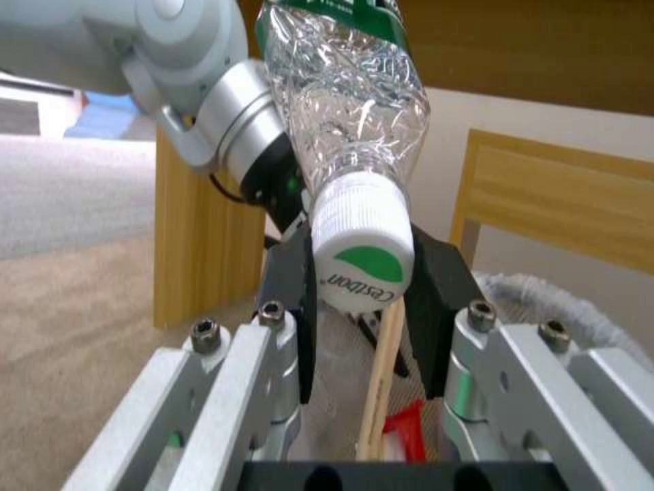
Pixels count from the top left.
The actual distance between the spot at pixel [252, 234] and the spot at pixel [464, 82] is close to twenty-eight inches.
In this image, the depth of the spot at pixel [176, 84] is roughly eleven inches.
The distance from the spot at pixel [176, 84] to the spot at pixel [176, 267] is twenty-six inches.
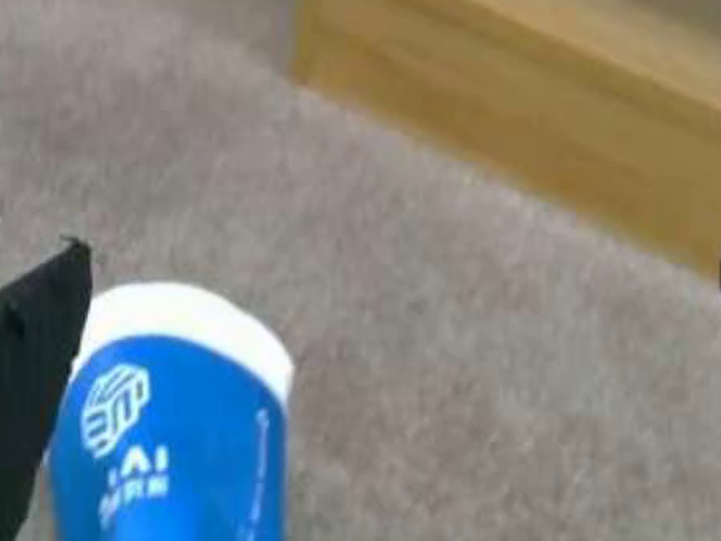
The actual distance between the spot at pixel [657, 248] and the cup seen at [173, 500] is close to seventeen inches.
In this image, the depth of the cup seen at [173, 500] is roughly nine inches.
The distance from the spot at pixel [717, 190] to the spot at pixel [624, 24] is five inches.
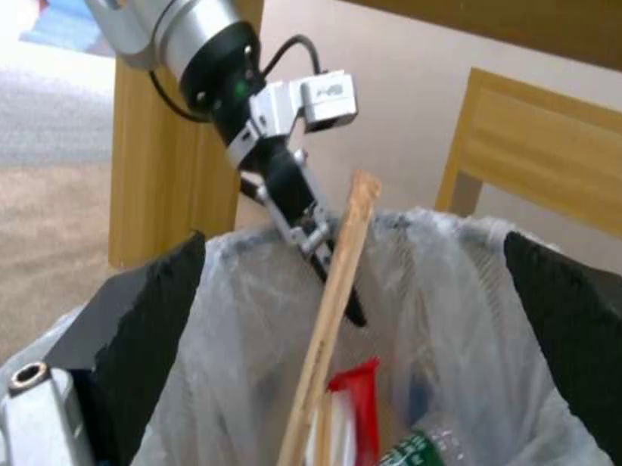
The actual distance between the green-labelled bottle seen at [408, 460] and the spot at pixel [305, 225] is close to five inches.
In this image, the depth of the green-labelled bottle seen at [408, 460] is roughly nine inches.
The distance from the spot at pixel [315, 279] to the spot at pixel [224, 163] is thirty-four inches.
